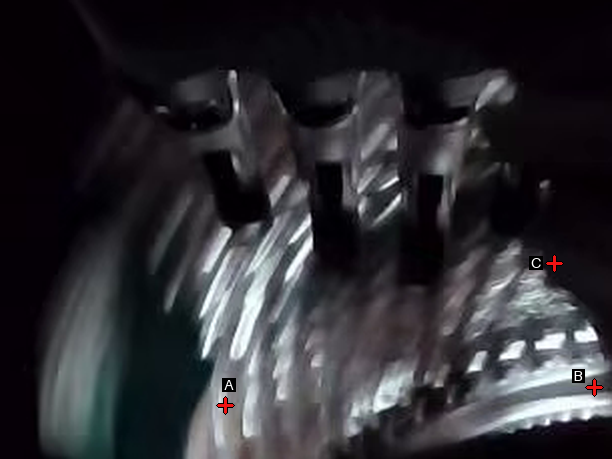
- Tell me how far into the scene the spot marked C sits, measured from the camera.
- Around 73 mm
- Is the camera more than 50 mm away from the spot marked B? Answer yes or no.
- Yes
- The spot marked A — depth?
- Around 96 mm
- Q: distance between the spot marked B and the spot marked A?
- Around 54 mm
